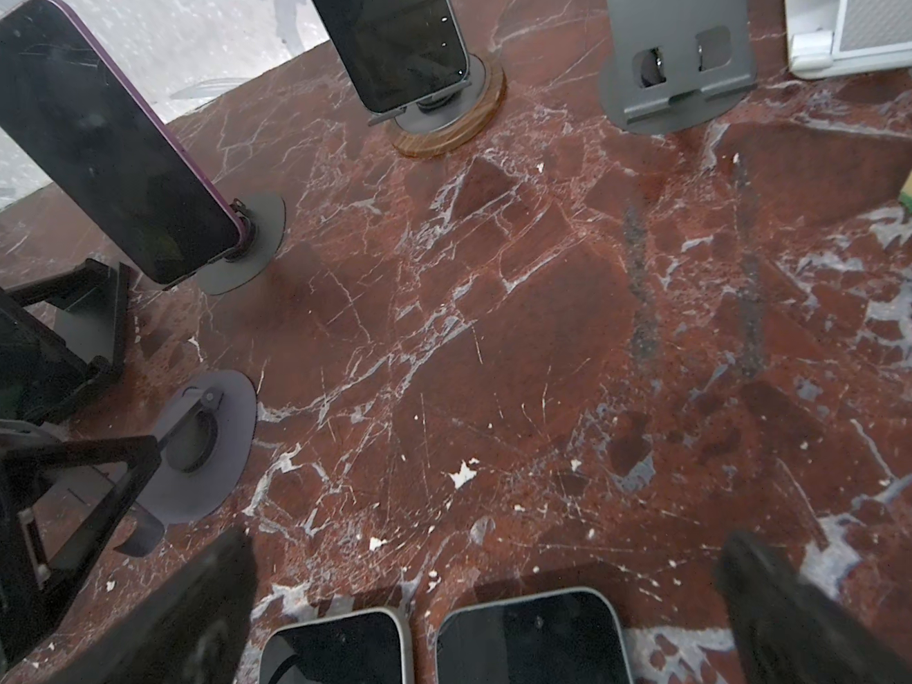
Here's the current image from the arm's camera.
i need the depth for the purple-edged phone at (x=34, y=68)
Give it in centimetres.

Roughly 24.4 cm.

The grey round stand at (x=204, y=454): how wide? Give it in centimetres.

roughly 5.2 cm

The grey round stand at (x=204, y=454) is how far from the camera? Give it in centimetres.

About 27.3 cm.

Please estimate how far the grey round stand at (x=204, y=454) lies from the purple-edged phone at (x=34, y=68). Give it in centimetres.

Roughly 21.4 cm.

